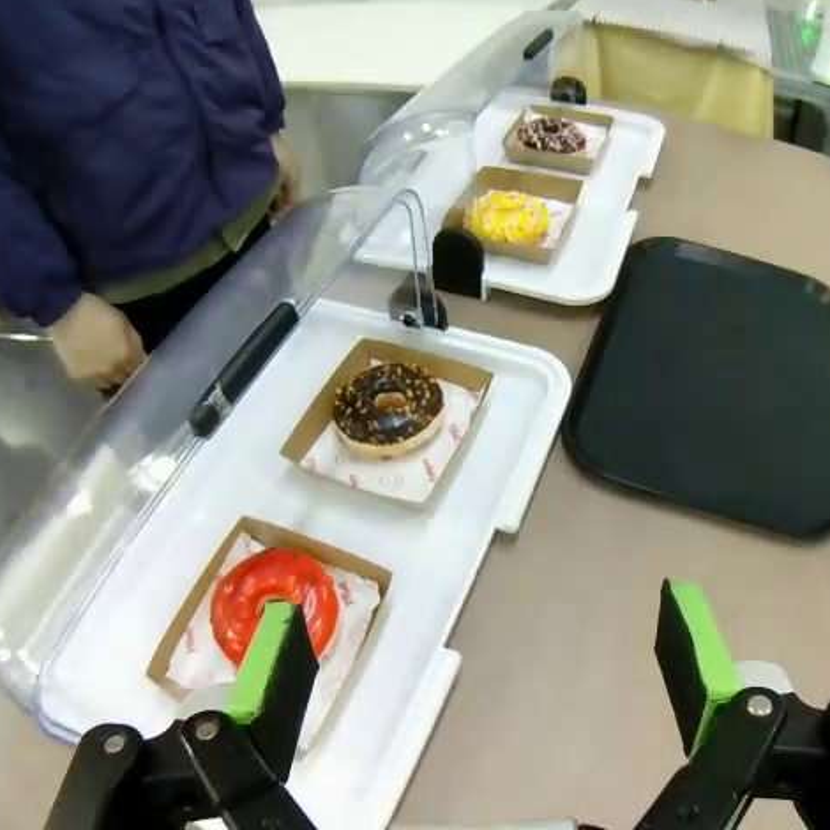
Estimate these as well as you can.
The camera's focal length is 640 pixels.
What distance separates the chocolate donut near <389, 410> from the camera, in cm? 52.2 cm
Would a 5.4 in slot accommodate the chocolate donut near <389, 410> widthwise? Yes
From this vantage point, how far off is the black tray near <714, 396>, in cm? 54.3 cm
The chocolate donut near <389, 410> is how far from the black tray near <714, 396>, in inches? 11.5 in
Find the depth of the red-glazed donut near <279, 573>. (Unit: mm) 426 mm
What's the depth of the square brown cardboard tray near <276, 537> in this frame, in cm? 45.9 cm
